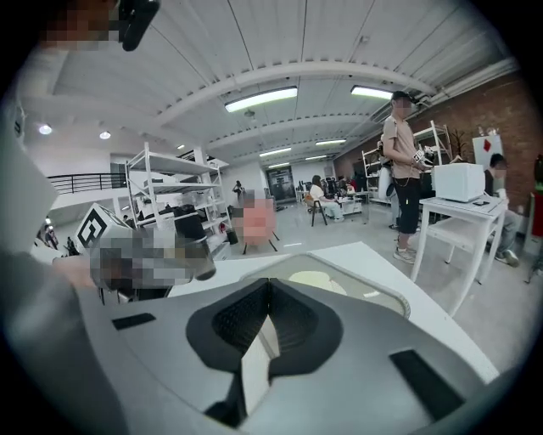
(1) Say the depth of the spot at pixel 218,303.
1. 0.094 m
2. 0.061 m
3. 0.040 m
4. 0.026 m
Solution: 2
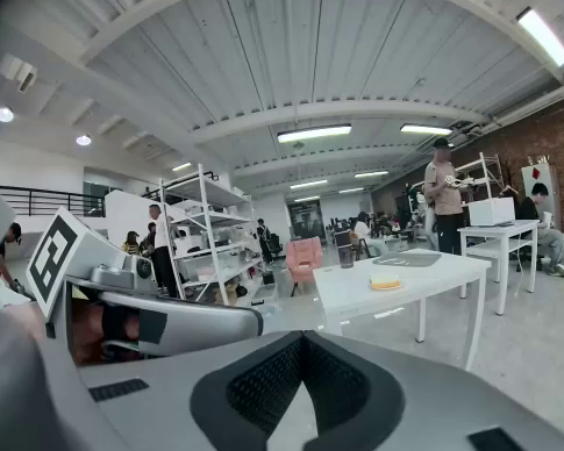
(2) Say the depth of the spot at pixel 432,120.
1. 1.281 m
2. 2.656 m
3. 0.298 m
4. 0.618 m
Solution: 2
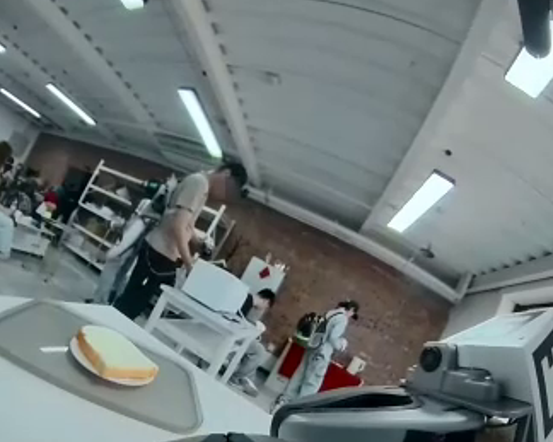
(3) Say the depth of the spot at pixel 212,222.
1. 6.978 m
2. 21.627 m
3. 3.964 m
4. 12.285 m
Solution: 3
